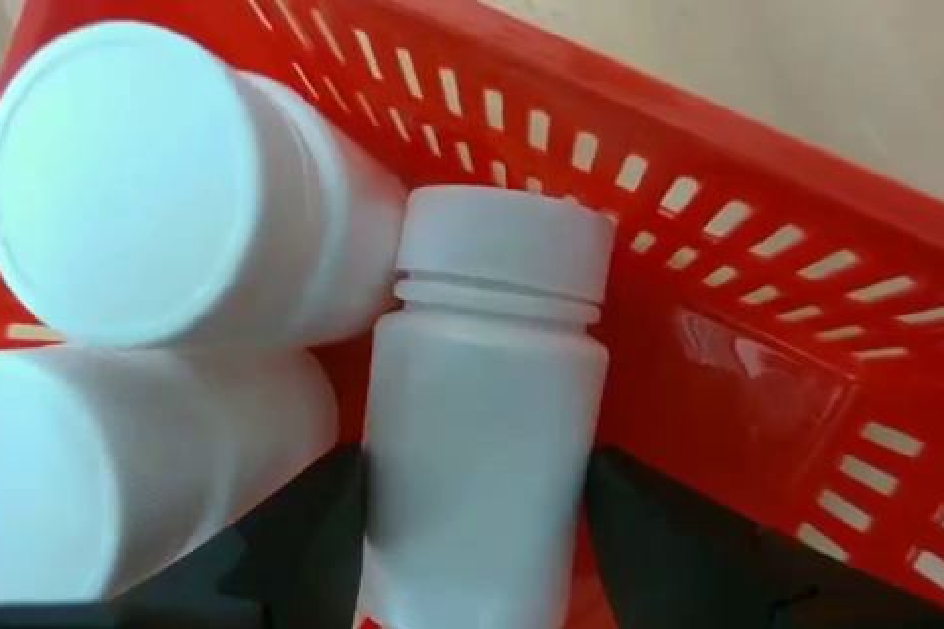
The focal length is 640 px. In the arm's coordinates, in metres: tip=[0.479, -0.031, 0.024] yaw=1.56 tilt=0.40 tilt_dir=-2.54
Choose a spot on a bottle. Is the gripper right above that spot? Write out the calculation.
Bottle: pixel (489, 363)
Spot straight below the gripper: (478, 472)
Gap right in the image ~ 0.004 m
Gap up in the image ~ 0.019 m
Image right, in the arm's axes = (cos(yaw), sin(yaw)) = (cos(1.56), sin(1.56)) = (0.011, 1.000)
Image up, in the arm's axes = (-sin(yaw), cos(yaw)) = (-1.000, 0.011)
Move = gap right * image right + gap up * image up = 0.004 * (0.011, 1.000) + 0.019 * (-1.000, 0.011) = (-0.019, 0.004) m
New position = tip + move = (0.479, -0.031) + (-0.019, 0.004) = (0.460, -0.027) m
Length of the move = sqrt((-0.019)**2 + 0.004**2) = 0.019 m
Lined up (within 0.02 m)? 0.019 < 0.02, so yes
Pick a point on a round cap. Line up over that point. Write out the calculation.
Round cap: pixel (521, 239)
Spot straight below the gripper: (478, 472)
Gap right in the image ~ 0.008 m
Gap up in the image ~ 0.037 m
Image right, in the arm's axes = (cos(yaw), sin(yaw)) = (cos(1.56), sin(1.56)) = (0.011, 1.000)
Image up, in the arm's axes = (-sin(yaw), cos(yaw)) = (-1.000, 0.011)
Move = gap right * image right + gap up * image up = 0.008 * (0.011, 1.000) + 0.037 * (-1.000, 0.011) = (-0.037, 0.008) m
New position = tip + move = (0.479, -0.031) + (-0.037, 0.008) = (0.442, -0.023) m
Length of the move = sqrt((-0.037)**2 + 0.008**2) = 0.038 m
Lined up before moving (within 0.02 m)? 0.038 >= 0.02, so no
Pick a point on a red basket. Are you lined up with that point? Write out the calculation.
Red basket: pixel (749, 401)
Spot straight below the gripper: (478, 472)
Gap right in the image ~ 0.054 m
Gap up in the image ~ 0.009 m
Image right, in the arm's axes = (cos(yaw), sin(yaw)) = (cos(1.56), sin(1.56)) = (0.011, 1.000)
Image up, in the arm's axes = (-sin(yaw), cos(yaw)) = (-1.000, 0.011)
Move = gap right * image right + gap up * image up = 0.054 * (0.011, 1.000) + 0.009 * (-1.000, 0.011) = (-0.008, 0.054) m
New position = tip + move = (0.479, -0.031) + (-0.008, 0.054) = (0.471, 0.023) m
Length of the move = sqrt((-0.008)**2 + 0.054**2) = 0.055 m
Lined up (within 0.02 m)? 0.055 >= 0.02, so no
